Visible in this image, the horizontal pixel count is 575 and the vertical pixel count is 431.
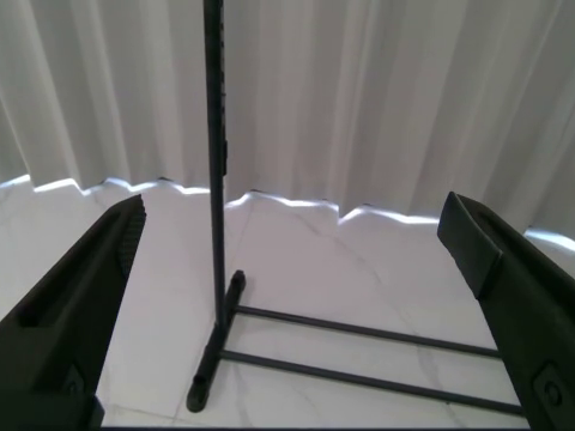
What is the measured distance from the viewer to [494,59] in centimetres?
115.4

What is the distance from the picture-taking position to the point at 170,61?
1258 mm

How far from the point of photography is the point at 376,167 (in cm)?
142.5

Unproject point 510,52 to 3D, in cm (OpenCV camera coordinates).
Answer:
(62.3, -45.8, 113.0)

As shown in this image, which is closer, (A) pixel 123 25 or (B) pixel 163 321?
(B) pixel 163 321

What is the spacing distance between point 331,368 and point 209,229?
2.036ft

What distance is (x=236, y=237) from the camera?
4.210 ft

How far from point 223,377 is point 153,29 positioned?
1.053 meters

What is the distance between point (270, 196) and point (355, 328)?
25.99 inches

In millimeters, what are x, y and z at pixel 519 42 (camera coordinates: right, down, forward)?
(636, -477, 1112)

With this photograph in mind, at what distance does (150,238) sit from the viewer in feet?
4.053

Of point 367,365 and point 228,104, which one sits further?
point 228,104

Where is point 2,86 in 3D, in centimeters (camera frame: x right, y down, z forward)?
(-96.1, -43.6, 124.8)

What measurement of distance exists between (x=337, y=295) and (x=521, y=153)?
737 millimetres

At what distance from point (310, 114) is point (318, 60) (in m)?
0.179

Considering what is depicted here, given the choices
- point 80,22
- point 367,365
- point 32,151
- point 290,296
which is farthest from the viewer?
point 32,151

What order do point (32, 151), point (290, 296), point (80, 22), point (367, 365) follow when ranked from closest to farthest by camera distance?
point (367, 365), point (290, 296), point (80, 22), point (32, 151)

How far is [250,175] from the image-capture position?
1477mm

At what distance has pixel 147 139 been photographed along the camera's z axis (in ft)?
4.771

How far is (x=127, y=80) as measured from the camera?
1.327m

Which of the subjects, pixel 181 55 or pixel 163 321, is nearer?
pixel 163 321

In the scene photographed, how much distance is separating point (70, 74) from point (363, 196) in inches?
44.10

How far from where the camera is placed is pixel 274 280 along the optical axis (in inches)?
44.61
